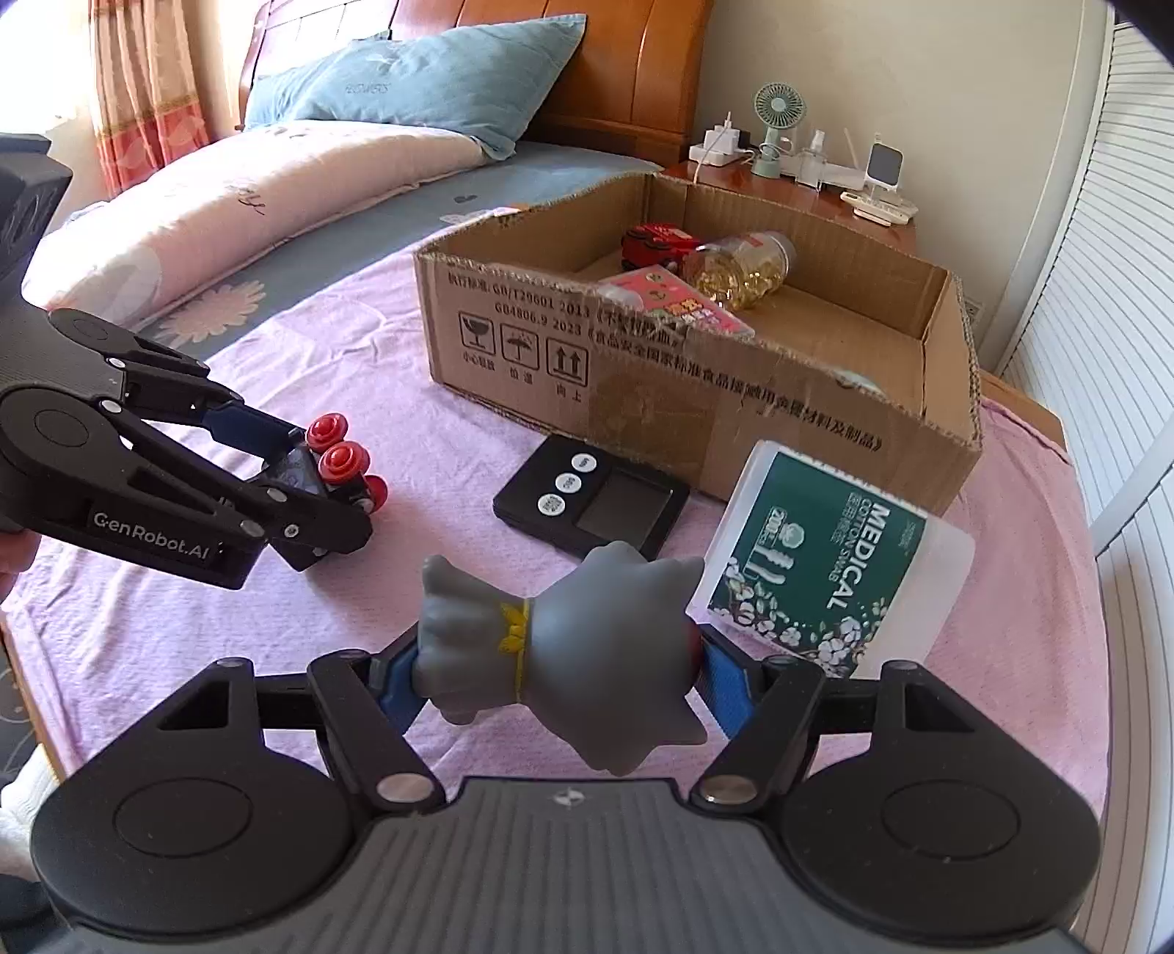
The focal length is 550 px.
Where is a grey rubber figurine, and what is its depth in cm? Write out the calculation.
Pixel: (588, 646)
Endpoints: (415, 661), (695, 658)
Size in pixels = sqrt((695 - 415)^2 + (661 - 658)^2) = 280 px
Physical size: about 6.1 cm
Depth = focal length * physical size / size in pixels = 550 * 6.1 / 280 = 12.0 cm
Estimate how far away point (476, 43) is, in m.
0.82
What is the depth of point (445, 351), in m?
0.26
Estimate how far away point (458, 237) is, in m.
0.25
